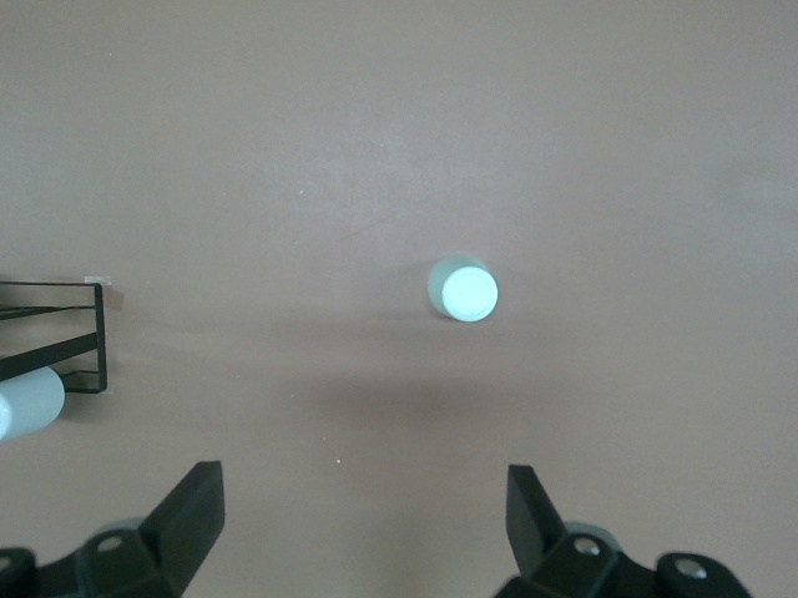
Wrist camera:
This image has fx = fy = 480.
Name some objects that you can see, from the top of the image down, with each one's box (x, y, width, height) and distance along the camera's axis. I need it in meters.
light blue cylinder: [428, 255, 70, 66], 0.485 m
black metal rack: [0, 282, 107, 112], 0.432 m
light blue cylinder: [0, 368, 65, 73], 0.454 m

